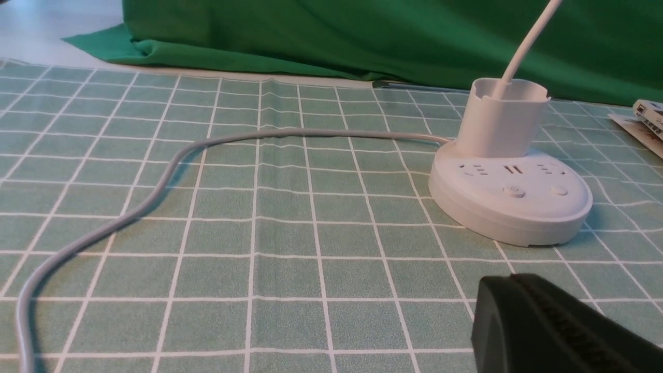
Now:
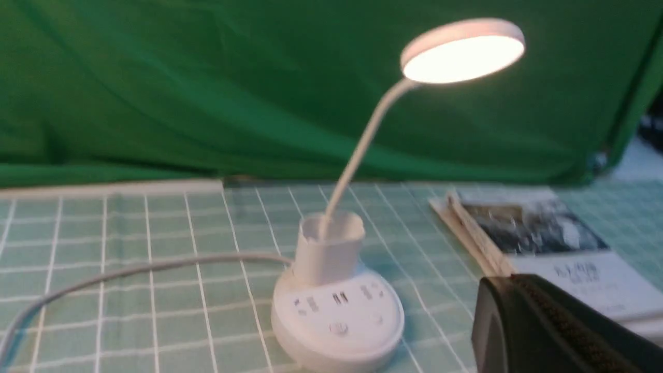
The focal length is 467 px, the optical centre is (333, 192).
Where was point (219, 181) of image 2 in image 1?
[369, 82]
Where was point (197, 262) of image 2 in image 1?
[348, 135]
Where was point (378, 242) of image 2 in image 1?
[550, 141]
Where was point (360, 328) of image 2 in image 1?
[540, 195]
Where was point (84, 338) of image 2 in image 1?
[242, 175]
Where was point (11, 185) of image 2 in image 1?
[178, 65]
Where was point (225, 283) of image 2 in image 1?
[377, 154]
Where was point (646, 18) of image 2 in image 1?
out of view
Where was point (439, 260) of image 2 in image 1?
[626, 166]
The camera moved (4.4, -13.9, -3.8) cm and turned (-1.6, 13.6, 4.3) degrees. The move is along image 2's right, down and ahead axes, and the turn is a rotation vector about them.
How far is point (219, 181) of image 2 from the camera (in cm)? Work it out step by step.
Same point in image 1: (369, 82)
Lens distortion: small
With the camera's turn undone = (369, 82) rotated by (1.6, -13.6, -4.3) degrees = (248, 68)
Parallax in y = 68 - 181 = -113 px
Pixels from centre = 68 - 192 = -124 px
Depth = (focal length * move down - pixels from centre * move ahead) / parallax = (467 * (-13.9) - (-124) * (-3.8)) / (-113) = (-6491.3 - 471.2) / (-113) = -6962.5 / (-113) = 61.6 cm
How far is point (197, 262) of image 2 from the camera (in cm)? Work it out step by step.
Same point in image 1: (348, 135)
Lens distortion: small
With the camera's turn undone = (348, 135) rotated by (1.6, -13.6, -4.3) degrees = (231, 124)
Parallax in y = 124 - 262 = -138 px
Pixels from centre = 124 - 192 = -68 px
Depth = (focal length * move down - pixels from centre * move ahead) / parallax = (467 * (-13.9) - (-68) * (-3.8)) / (-138) = (-6491.3 - 258.4) / (-138) = -6749.7 / (-138) = 48.9 cm
